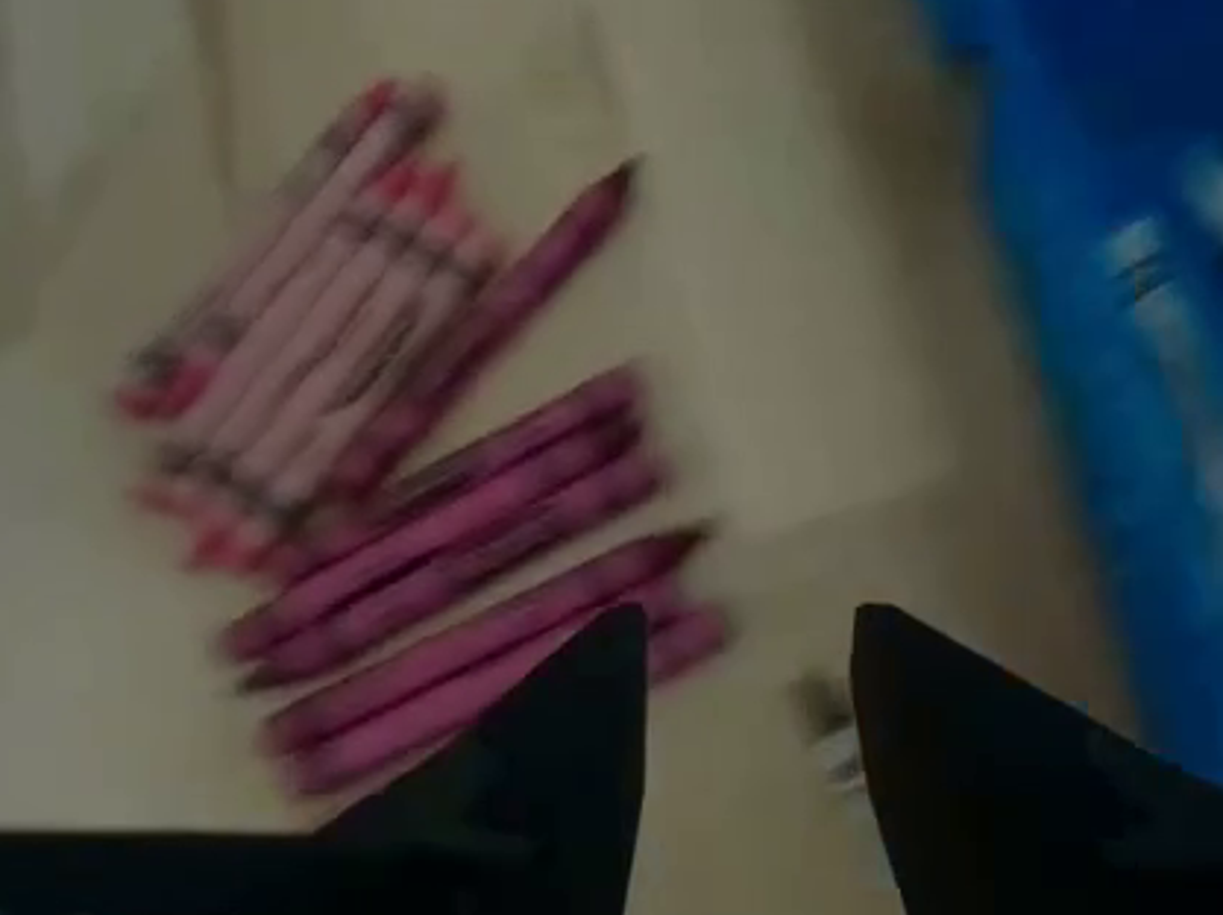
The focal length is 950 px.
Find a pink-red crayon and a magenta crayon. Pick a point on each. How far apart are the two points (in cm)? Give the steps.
Pink-red crayon: at (564, 599), depth ≈ 17.5 cm
Magenta crayon: at (602, 494), depth ≈ 18.0 cm
Difference across the image ≈ 2.0 cm
Depth difference = 18.0 − 17.5 = 0.5 cm
Total distance = √(difference across the image² + depth difference²) = √(2.0² + 0.5²) = 2.1 cm
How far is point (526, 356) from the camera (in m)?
0.194
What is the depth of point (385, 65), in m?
0.214
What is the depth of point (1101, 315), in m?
0.128
